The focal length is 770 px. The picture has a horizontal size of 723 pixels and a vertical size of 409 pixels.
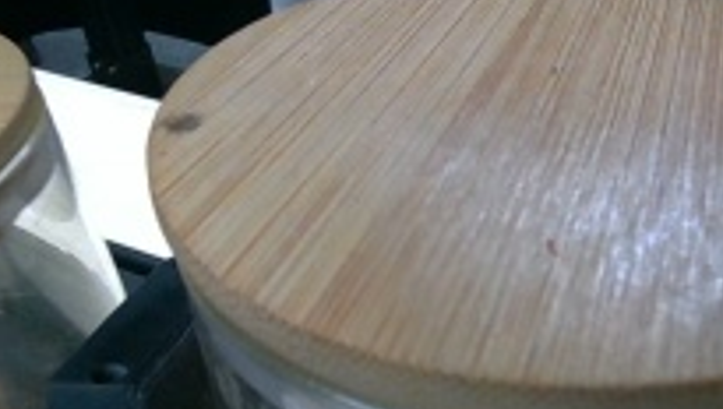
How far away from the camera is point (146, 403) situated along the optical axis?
7.0cm

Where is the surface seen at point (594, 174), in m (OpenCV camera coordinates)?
(0.019, -0.002, 0.060)

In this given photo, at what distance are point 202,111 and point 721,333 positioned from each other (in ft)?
0.157

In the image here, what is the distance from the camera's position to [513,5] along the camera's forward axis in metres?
0.088

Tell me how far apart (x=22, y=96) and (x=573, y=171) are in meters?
0.087

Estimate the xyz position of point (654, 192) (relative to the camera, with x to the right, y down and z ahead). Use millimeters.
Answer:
(23, -1, 58)

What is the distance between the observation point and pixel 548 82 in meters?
0.073

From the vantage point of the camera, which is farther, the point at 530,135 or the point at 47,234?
the point at 47,234

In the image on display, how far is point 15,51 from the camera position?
12.8 cm

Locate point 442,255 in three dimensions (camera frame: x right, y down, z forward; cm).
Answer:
(0.6, 0.4, 5.3)

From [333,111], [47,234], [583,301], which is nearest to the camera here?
[583,301]

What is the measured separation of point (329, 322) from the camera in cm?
4.9

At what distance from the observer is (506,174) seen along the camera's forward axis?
0.061 metres

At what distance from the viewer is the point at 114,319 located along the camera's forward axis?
8.1 cm

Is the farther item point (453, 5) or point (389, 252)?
point (453, 5)

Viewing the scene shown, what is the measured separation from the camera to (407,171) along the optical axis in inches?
2.44

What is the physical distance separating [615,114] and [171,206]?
0.039m

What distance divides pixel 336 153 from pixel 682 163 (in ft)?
0.093

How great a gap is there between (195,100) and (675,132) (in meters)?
0.043

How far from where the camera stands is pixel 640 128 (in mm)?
65

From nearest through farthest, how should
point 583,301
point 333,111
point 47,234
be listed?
point 583,301 → point 333,111 → point 47,234

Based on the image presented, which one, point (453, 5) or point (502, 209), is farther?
point (453, 5)
